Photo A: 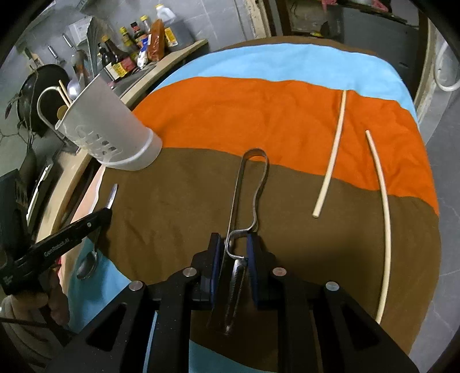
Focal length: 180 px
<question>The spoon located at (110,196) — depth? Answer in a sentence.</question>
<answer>It's roughly 0.202m from the lens.</answer>
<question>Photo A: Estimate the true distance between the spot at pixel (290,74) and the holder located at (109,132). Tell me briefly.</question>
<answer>Roughly 0.258m in a straight line.</answer>
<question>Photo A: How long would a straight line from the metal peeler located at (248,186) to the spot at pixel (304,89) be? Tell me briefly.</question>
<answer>Roughly 0.163m in a straight line.</answer>
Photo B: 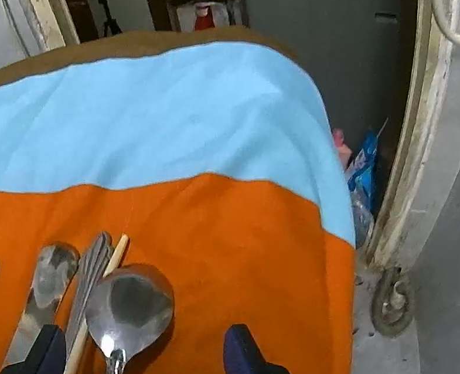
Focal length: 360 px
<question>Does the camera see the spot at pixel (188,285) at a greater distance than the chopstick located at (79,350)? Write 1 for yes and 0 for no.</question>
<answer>1</answer>
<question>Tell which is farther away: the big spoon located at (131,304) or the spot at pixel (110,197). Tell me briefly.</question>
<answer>Looks like the spot at pixel (110,197).</answer>
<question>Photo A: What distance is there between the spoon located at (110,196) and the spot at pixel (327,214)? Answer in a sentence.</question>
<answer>The distance is about 0.253m.</answer>
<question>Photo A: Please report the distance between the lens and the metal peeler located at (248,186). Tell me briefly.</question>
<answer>Maybe 0.149m.</answer>
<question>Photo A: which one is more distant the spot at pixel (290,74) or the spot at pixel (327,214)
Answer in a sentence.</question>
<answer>That's the spot at pixel (290,74).</answer>
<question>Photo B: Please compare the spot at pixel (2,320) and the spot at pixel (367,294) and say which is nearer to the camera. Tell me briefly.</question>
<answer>Closer: the spot at pixel (2,320)</answer>
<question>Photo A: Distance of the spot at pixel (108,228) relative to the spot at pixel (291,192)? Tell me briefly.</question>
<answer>Approximately 0.204m.</answer>
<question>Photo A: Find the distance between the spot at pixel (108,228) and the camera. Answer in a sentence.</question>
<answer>Its depth is about 0.174m.</answer>
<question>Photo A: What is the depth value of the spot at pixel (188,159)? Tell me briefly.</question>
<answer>About 0.185m from the camera.</answer>
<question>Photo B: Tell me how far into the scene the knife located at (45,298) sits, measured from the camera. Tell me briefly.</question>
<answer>Estimated at 0.151m.</answer>
